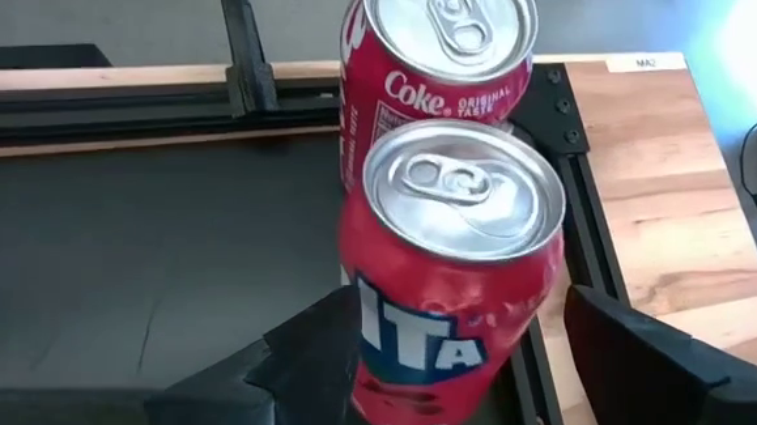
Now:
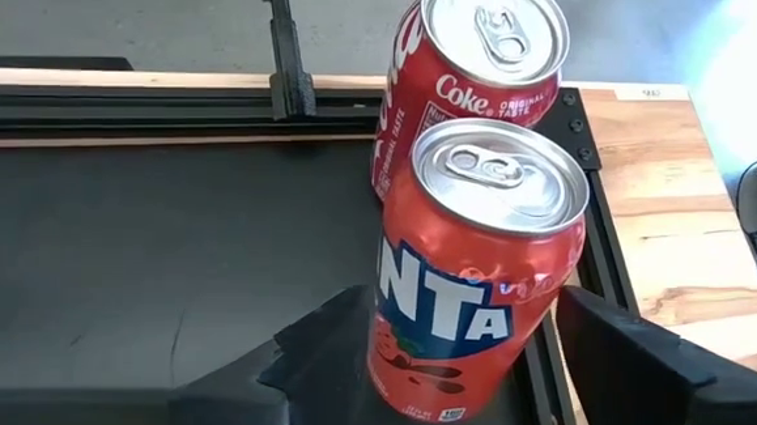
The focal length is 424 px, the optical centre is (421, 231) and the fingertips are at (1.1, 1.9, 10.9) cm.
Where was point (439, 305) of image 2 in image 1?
[402, 337]
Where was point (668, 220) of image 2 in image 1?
[663, 201]
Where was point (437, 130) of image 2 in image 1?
[389, 139]
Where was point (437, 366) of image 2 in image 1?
[410, 392]
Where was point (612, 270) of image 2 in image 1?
[601, 258]
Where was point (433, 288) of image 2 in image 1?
[394, 320]
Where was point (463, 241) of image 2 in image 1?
[423, 273]
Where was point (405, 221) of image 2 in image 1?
[360, 251]
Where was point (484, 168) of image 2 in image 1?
[446, 181]
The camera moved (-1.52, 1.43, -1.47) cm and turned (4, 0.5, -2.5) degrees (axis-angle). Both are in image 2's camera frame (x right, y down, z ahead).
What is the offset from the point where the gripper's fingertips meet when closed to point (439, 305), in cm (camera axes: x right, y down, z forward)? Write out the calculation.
Match in image 1: (402, 337)
Lens distortion: small
Corrected for the turn = (402, 337) rotated by (-4, -0.5, 2.5) degrees = (393, 368)
Parallax in y = 368 - 305 = 63 px
Pixels from centre = 368 - 231 = 137 px
Depth = (focal length × move down - pixels from centre × move ahead) / parallax = (424 × 1.43 - 137 × (-1.47)) / 63 = (606.32 - (-201.39)) / 63 = 807.71 / 63 = 12.8 cm
Right of the camera = (x - centre x) × depth / focal length = (439 - 421) × 12.8 / 424 = 0.5 cm
Down from the camera = (y - centre y) × depth / focal length = (305 - 231) × 12.8 / 424 = 2.2 cm
From the fingertips = (right, down, depth) - fingertips = (0.5, 2.2, 12.8) - (1.1, 1.9, 10.9) = (-0.6, 0.3, 1.9) cm
If I closed now, would that point be between the fingertips? no
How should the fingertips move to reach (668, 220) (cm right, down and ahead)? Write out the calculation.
Match in image 1: (663, 201)
Lens distortion: small
Corrected for the turn = (663, 201) rotated by (-4, -0.5, 2.5) degrees = (658, 241)
Parallax in y = 241 - 220 = 21 px
Pixels from centre = 241 - 231 = 10 px
Depth = (focal length × move down - pixels from centre × move ahead) / parallax = (424 × 1.43 - 10 × (-1.47)) / 21 = (606.32 - (-14.7)) / 21 = 621.02 / 21 = 29.6 cm
Right of the camera ≈ 17.5 cm
Down from the camera ≈ -0.8 cm
From the fingertips = (right, down, depth) - fingertips = (17.5, -0.8, 29.6) - (1.1, 1.9, 10.9) = (16.4, -2.7, 18.7) cm
If I closed now, would that point be between the fingertips? no
